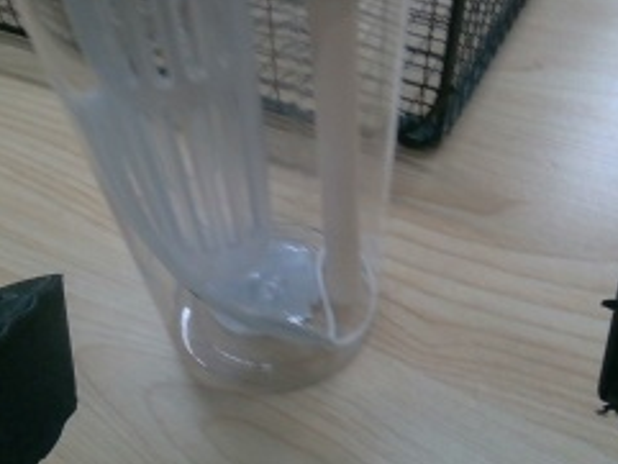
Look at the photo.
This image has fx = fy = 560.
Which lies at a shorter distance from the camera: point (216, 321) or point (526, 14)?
point (216, 321)
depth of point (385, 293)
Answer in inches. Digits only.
7.5
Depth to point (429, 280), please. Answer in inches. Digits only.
7.6
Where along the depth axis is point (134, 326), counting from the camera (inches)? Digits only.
7.3
